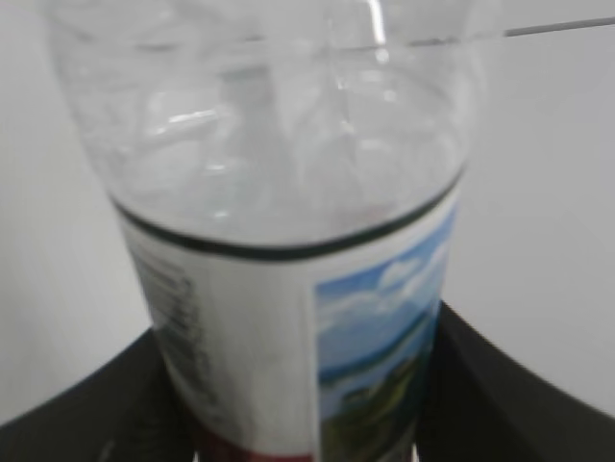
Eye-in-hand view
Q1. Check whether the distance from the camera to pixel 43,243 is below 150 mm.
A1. No.

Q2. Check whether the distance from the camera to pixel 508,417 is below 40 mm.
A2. No.

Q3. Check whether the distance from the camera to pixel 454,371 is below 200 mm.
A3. Yes.

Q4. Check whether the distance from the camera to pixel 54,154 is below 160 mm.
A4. No.

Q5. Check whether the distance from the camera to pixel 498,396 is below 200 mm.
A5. Yes.

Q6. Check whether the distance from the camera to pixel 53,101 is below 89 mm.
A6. No.

